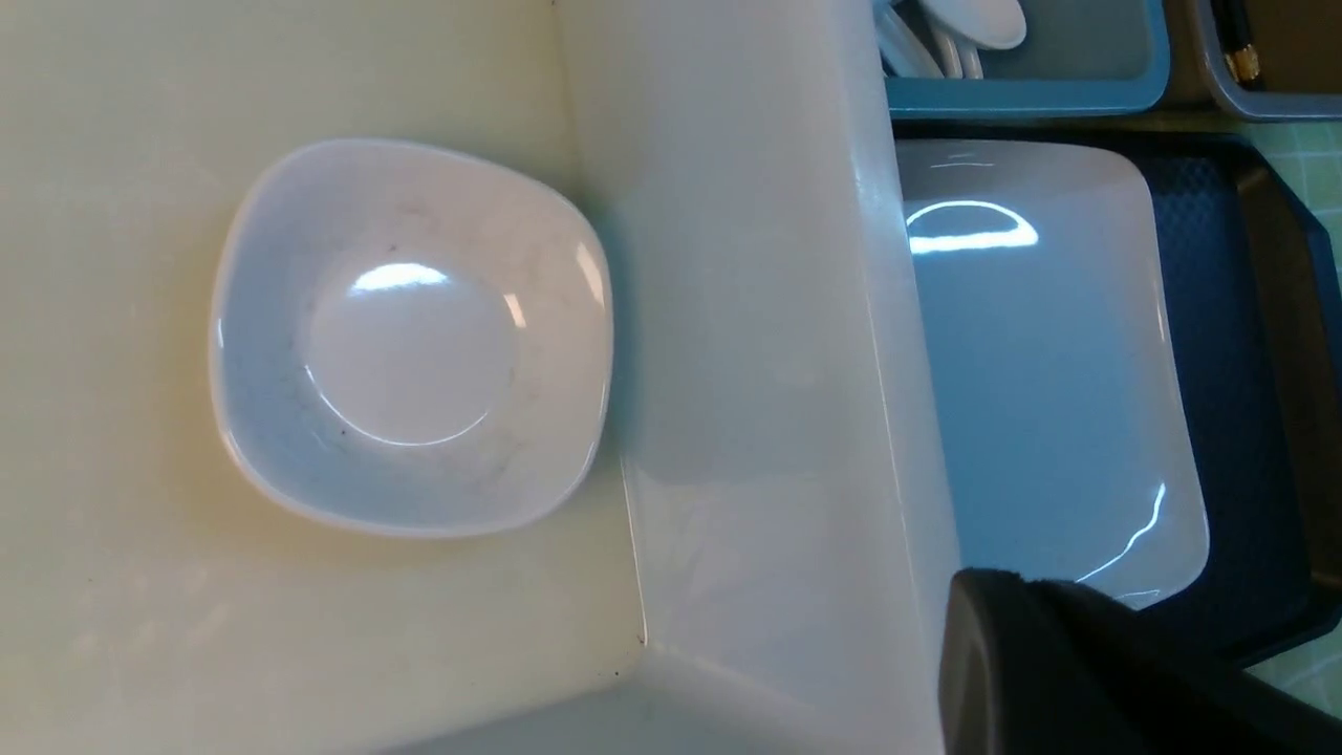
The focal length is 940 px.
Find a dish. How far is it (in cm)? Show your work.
Pixel: (408, 335)
Endpoints: (212, 314), (611, 367)
Apparent size = √((611 - 212)² + (367 - 314)²) = 403 px
Real size ≈ 12.7 cm
Distance = focal length · real size / apparent size = 940 · 12.7 / 403 = 29.6 cm
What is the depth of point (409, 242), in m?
0.329
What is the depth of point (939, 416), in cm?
45.4
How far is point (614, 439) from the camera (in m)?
0.370
